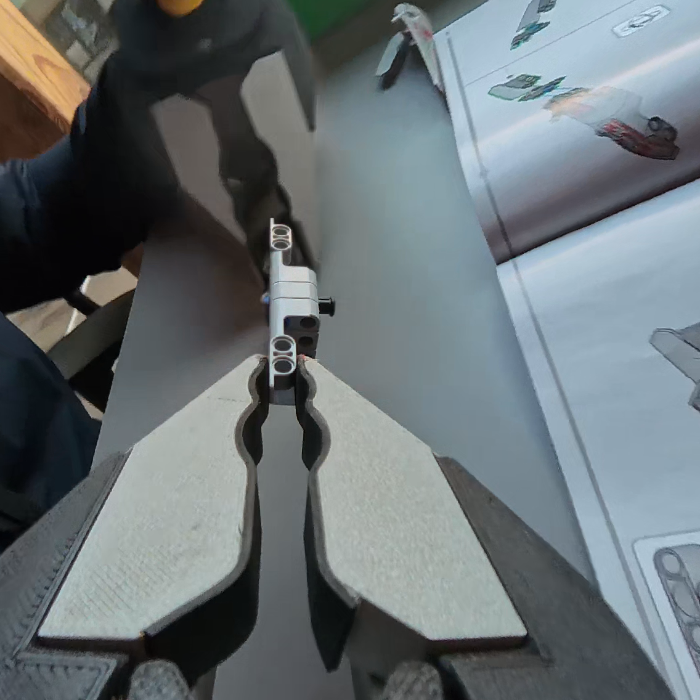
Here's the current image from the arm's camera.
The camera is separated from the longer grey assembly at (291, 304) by 15.3 centimeters.
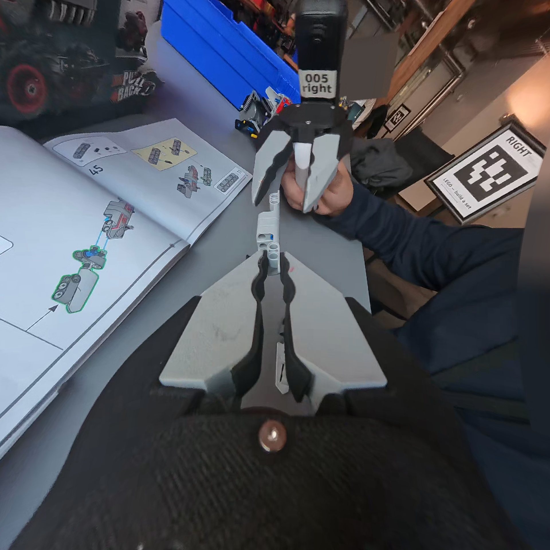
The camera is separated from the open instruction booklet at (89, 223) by 14.2 centimeters.
